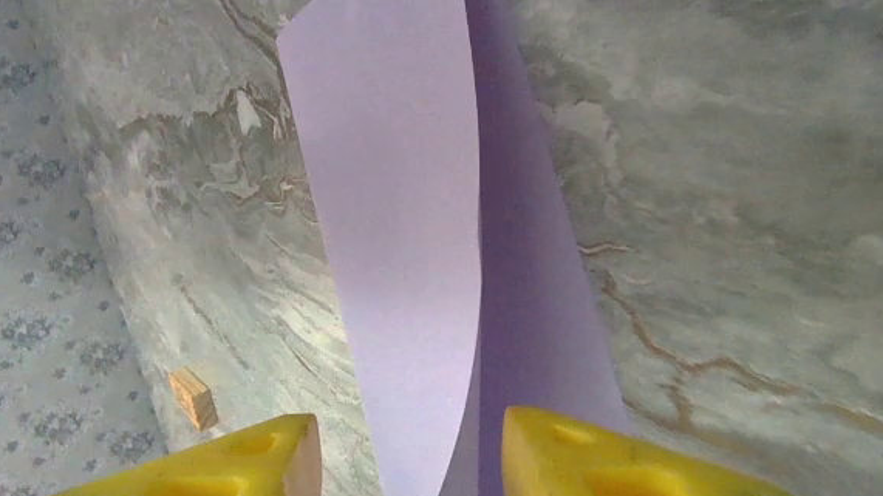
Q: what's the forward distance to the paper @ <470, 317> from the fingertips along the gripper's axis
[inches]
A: 2.6 in
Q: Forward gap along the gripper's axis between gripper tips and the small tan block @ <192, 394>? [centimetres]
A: 27.0 cm
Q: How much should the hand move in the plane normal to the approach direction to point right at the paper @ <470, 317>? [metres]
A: Right: 0.017 m, then down: 0.023 m
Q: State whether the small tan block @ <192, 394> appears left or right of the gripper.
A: Left
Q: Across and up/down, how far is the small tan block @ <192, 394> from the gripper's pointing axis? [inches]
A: Left: 6.1 in, then down: 9.3 in
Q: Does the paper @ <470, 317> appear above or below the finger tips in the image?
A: Above
